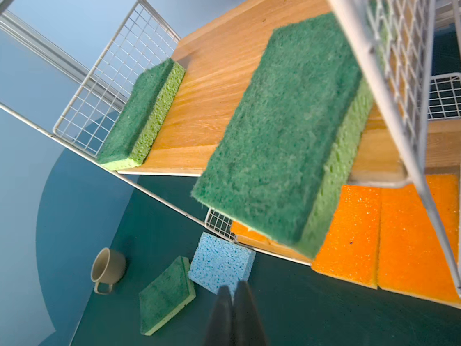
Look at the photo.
<question>hmm, the green sponge near (276, 174)... left of my hand or right?</question>
<answer>right</answer>
<question>How far away is the blue sponge near (221, 265) from the hand's fingertips? Roughly is fine. Write numbers in words.</question>
<answer>three hundred seventy-four millimetres</answer>
<question>From the tips of the fingers, how far forward along the approach axis is the green sponge near (276, 174)? Roughly is fine. Write numbers in words.</question>
<answer>forty-one millimetres</answer>
<question>Given the wrist camera frame, should the end effector be moved up or down to point directly at the green sponge near (276, 174)?</question>
<answer>up</answer>
